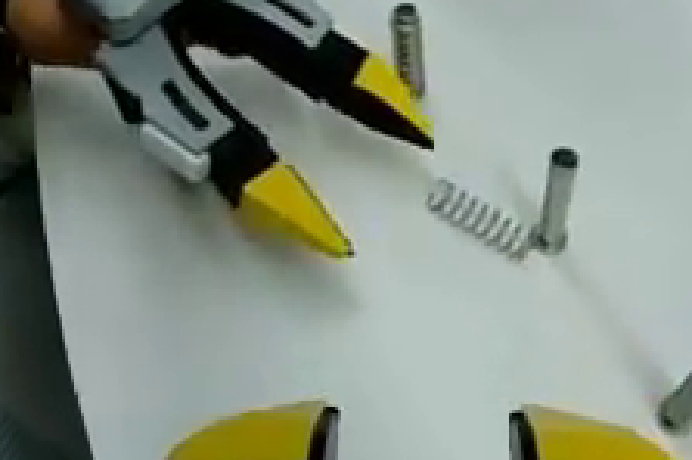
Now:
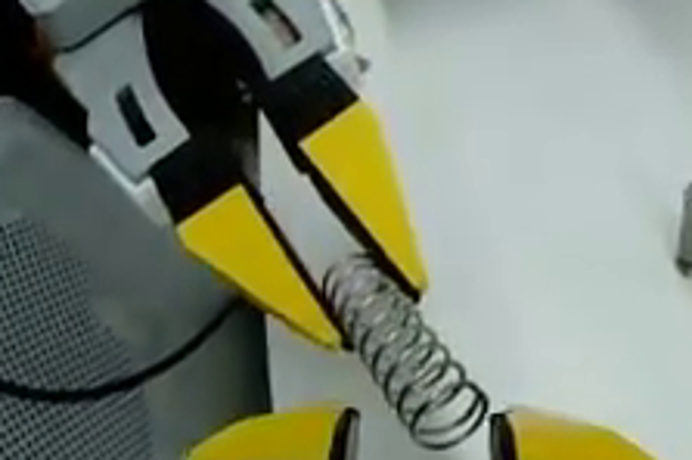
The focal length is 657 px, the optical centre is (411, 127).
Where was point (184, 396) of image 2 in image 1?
out of view
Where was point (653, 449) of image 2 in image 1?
[399, 246]
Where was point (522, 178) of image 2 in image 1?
hidden
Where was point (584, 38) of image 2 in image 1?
out of view
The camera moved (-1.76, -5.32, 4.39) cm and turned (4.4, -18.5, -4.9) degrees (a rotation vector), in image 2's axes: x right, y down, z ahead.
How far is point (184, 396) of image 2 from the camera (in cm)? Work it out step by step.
Same point in image 1: out of view, so can't triangulate
Estimated depth ≈ 28.2 cm
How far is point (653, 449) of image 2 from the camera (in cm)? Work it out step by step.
Same point in image 1: (399, 246)
Lens distortion: too large to triangulate
Estimated depth ≈ 23.8 cm
